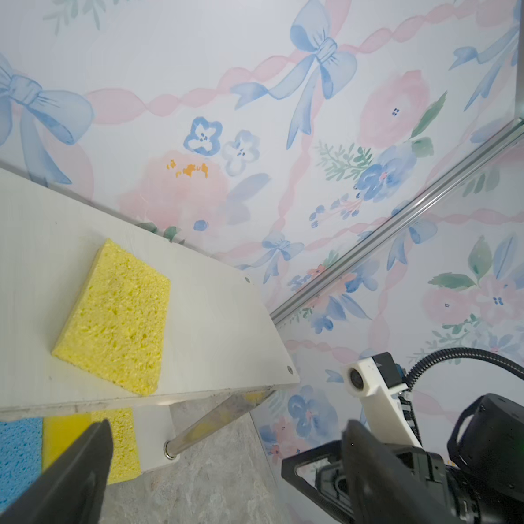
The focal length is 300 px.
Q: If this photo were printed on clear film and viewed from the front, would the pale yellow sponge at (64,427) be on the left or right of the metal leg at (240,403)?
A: left
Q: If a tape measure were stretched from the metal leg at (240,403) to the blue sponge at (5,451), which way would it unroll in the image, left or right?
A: left
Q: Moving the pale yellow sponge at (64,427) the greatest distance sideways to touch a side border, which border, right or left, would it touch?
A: right
